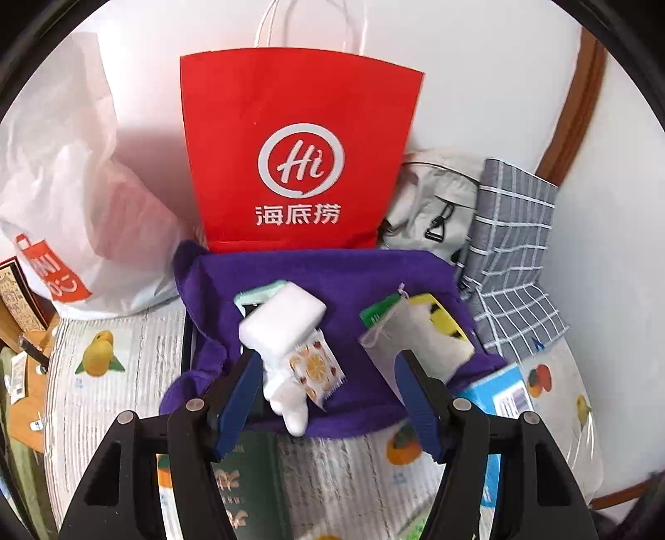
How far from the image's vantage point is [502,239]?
293 millimetres

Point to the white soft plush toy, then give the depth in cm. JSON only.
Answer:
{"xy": [287, 332], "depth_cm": 22.9}

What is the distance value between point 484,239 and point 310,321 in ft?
0.81

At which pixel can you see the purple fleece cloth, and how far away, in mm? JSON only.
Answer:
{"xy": [374, 273], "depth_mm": 348}

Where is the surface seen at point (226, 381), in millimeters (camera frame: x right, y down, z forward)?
(-38, 35, 85)

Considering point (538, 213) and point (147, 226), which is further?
point (538, 213)

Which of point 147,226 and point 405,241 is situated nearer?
point 147,226

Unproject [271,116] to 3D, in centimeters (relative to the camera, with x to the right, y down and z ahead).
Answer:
(-5.0, -15.2, 18.4)

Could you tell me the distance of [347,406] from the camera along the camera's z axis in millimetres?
237

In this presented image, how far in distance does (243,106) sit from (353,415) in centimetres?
29.0

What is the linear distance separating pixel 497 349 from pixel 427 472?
0.18 meters

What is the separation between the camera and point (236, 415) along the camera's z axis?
0.08 m

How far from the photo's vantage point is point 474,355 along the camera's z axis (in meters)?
0.26

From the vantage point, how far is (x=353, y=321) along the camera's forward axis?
12.09 inches

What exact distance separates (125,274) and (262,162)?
180mm

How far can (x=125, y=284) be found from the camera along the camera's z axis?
0.21 meters

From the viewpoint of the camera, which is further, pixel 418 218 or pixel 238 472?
pixel 418 218

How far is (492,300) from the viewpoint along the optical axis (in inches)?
14.03

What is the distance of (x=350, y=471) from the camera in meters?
0.20

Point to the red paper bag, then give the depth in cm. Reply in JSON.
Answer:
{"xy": [299, 153], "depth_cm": 22.0}
